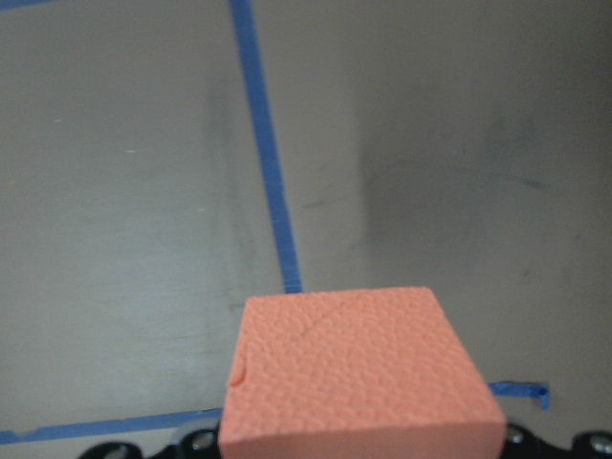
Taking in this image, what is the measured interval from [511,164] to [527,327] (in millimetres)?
92

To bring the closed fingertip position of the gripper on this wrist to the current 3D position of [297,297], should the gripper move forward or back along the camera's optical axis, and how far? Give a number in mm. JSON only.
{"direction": "back", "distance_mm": 22}

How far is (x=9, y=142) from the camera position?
0.224 meters

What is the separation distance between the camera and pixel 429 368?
107 millimetres

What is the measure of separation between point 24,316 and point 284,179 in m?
0.169

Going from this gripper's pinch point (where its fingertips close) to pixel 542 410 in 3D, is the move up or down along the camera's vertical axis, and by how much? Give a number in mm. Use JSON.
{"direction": "down", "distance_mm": 48}

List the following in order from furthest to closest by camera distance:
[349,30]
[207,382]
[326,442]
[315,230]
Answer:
[207,382], [315,230], [349,30], [326,442]

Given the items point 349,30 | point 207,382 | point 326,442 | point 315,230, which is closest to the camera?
point 326,442

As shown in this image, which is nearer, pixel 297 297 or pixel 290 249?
pixel 297 297

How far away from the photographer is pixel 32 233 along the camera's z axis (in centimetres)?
23.7

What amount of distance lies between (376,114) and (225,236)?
9.9cm

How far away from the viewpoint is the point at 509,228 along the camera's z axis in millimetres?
230

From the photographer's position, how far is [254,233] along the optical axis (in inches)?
9.22

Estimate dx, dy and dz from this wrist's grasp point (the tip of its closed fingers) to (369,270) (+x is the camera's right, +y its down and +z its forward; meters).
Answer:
(0.021, -0.037, 0.078)

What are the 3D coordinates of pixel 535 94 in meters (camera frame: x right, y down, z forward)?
(0.109, -0.065, 0.211)

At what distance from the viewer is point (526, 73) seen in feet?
0.685

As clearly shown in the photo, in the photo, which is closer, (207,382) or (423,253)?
(423,253)

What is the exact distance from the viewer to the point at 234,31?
0.206 m

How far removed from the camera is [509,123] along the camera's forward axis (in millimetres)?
215

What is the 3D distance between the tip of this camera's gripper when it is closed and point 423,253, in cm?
10.0

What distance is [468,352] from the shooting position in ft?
0.824

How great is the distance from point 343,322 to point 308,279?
0.379 ft

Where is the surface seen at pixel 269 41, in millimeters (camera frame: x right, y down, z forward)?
(-18, -89, 208)

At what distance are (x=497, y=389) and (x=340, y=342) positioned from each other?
183 millimetres

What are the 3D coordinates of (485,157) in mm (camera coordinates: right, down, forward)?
(88, -37, 220)

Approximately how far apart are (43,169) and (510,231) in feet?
0.797

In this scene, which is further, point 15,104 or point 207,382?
point 207,382
